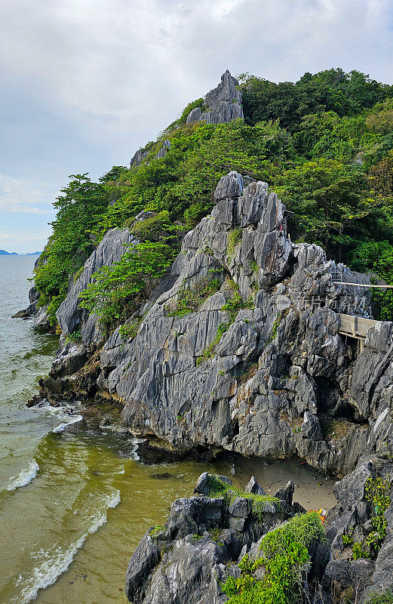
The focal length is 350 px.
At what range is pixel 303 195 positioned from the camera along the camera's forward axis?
22812 millimetres

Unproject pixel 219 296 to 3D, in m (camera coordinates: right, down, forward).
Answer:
(1.29, -0.32, 19.66)

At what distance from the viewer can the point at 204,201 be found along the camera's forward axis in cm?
2719

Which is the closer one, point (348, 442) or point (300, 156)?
point (348, 442)

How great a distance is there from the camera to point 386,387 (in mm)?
13891

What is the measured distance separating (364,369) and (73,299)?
2488 cm

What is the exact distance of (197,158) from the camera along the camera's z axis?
2938 cm

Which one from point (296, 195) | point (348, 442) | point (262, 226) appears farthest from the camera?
point (296, 195)

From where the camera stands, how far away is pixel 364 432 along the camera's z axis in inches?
588

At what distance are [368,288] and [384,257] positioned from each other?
3.18 meters

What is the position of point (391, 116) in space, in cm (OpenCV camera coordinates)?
(2149, -2037, 3797)

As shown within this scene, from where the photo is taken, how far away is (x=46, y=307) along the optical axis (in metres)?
46.8

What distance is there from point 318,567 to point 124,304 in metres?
21.4

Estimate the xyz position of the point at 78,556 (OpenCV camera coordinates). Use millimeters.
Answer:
(-4350, 9411, 12758)

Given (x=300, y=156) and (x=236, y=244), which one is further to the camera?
(x=300, y=156)

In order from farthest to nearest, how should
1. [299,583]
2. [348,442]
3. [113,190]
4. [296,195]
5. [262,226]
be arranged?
[113,190] → [296,195] → [262,226] → [348,442] → [299,583]

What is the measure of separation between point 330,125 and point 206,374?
3949 centimetres

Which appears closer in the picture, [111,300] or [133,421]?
[133,421]

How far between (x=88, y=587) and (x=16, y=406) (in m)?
16.7

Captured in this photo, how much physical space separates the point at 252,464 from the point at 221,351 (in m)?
5.93

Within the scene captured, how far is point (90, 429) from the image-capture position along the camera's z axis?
22.0 meters

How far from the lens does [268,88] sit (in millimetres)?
51156

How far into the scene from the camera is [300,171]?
79.3 ft
